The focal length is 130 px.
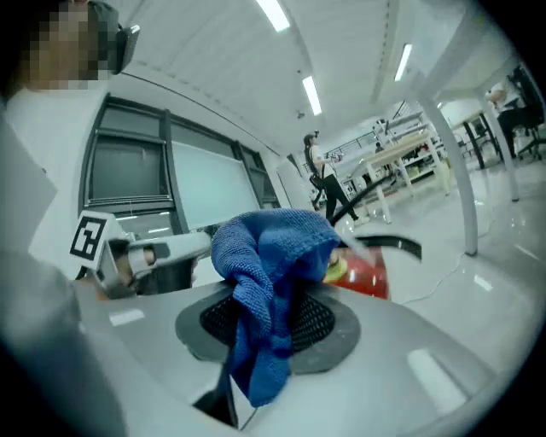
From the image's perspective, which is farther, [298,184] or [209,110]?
[298,184]

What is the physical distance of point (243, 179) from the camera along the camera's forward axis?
244.6 centimetres

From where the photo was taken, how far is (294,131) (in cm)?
330.0

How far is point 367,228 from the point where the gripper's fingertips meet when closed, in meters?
1.643

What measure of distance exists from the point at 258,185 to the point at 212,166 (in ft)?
3.913

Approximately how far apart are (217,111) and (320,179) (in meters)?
2.044

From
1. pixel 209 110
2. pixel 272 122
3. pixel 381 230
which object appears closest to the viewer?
pixel 381 230

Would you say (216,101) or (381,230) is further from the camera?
(216,101)

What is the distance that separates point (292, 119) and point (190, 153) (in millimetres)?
2567

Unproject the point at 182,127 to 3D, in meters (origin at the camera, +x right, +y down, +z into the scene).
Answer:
(-1.412, -1.399, 1.582)

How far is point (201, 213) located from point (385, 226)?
81.32 inches

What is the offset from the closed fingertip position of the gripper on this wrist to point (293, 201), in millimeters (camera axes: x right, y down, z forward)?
(546, -376, 2965)

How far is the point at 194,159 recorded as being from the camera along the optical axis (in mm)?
1602

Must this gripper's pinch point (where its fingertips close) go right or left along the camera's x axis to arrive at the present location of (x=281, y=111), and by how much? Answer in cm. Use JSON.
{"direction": "right", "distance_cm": 24.2}

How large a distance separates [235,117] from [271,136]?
4.389 feet

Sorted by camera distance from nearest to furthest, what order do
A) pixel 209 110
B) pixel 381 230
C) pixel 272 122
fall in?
pixel 381 230 < pixel 209 110 < pixel 272 122

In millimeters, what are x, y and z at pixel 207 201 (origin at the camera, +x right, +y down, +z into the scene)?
(-843, -177, 1598)

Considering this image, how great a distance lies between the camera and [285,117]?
2661 mm

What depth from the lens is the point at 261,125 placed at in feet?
8.972

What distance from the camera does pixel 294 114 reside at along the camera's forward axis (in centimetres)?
265.6

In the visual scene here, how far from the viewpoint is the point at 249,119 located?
239.8 cm

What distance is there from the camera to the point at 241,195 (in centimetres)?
224.6

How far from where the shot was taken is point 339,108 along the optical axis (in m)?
2.629

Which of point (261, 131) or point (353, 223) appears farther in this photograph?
point (261, 131)

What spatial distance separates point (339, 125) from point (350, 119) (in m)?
0.388

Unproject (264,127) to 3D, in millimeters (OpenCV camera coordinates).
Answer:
(-185, -2164, 2826)
